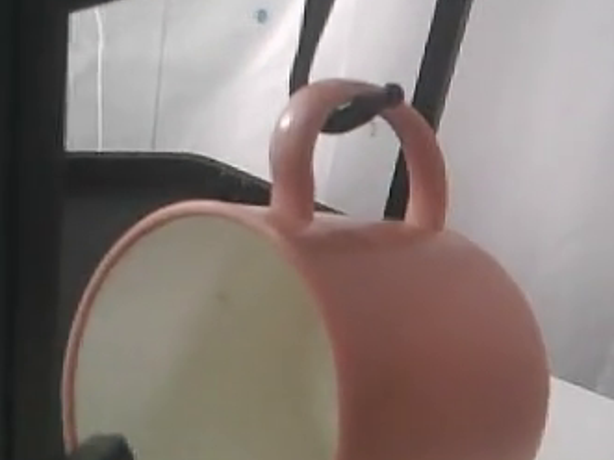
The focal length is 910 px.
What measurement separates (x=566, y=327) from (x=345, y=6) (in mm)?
294

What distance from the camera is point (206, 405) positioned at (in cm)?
20.2

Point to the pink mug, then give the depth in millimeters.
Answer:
(429,394), 188 millimeters

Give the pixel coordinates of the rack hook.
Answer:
(368, 102)

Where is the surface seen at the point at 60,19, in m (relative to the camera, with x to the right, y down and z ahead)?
(-0.031, -0.027, 0.120)

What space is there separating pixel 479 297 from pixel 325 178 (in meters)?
0.526

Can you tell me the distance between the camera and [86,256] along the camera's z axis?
327 millimetres

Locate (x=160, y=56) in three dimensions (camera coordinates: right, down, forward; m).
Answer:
(-0.118, -0.141, 0.764)

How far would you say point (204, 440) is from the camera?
200 millimetres

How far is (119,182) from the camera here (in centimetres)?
37.1

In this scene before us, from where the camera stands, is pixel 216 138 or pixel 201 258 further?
pixel 216 138

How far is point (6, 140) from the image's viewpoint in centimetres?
12.0

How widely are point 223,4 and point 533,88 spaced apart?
0.250 meters

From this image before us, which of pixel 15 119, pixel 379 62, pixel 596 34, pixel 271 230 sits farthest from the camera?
pixel 379 62

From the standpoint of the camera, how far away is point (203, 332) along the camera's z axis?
0.202 metres

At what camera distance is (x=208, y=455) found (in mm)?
199

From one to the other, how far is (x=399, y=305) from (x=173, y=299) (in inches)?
1.94

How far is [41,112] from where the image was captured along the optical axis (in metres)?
0.123

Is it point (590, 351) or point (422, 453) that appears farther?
point (590, 351)
